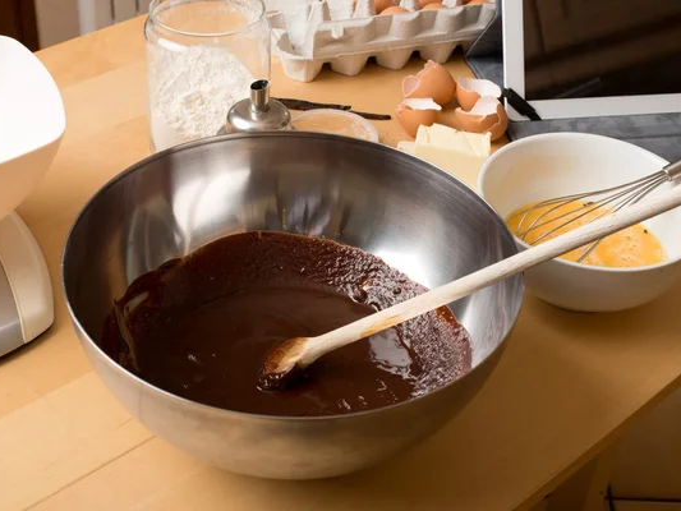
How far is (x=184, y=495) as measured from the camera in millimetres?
651

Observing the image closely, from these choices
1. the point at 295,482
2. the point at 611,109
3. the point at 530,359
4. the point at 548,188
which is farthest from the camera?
the point at 611,109

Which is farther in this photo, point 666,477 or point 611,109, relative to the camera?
point 666,477

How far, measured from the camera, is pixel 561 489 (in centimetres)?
102

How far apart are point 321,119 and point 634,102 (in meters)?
0.41

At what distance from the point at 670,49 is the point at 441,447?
709 millimetres

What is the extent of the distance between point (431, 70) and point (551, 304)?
0.40m

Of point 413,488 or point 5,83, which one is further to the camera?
point 5,83

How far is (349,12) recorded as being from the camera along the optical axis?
3.84ft

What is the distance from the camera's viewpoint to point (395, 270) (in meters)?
0.83

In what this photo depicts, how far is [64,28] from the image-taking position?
213 cm

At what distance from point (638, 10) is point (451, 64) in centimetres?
25

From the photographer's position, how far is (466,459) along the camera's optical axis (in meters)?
0.69

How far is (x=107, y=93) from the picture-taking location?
110cm

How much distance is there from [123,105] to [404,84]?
0.36m

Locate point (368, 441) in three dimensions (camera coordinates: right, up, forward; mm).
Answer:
(18, -119, 553)

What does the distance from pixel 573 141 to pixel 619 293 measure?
221 mm

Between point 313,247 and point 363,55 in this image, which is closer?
point 313,247

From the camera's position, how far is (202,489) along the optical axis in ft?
2.15

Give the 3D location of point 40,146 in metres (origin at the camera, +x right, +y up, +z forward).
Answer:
(-0.24, 0.09, 0.70)

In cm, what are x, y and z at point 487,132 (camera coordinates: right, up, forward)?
(18, 15, 104)

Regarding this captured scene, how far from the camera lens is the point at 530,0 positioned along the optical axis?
1113 millimetres

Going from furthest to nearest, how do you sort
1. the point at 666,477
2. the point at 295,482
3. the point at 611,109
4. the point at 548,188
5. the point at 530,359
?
the point at 666,477
the point at 611,109
the point at 548,188
the point at 530,359
the point at 295,482
